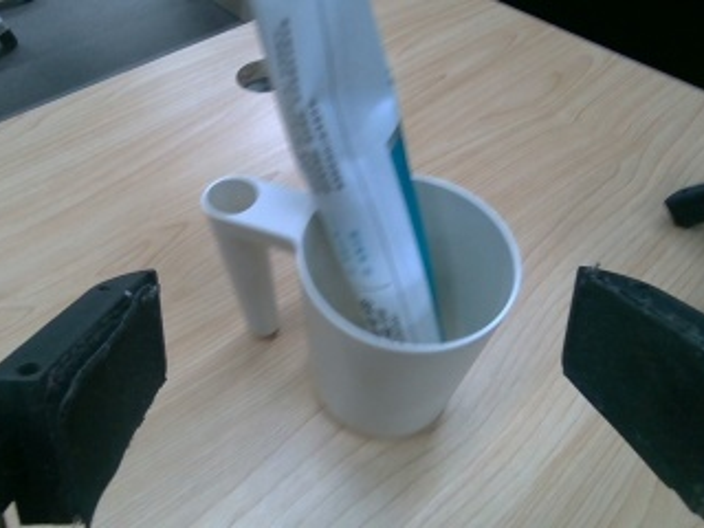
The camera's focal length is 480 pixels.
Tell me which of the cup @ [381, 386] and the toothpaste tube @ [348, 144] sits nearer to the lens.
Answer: toothpaste tube
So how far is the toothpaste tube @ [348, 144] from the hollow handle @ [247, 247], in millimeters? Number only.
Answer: 70
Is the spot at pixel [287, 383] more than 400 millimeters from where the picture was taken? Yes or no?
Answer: No.
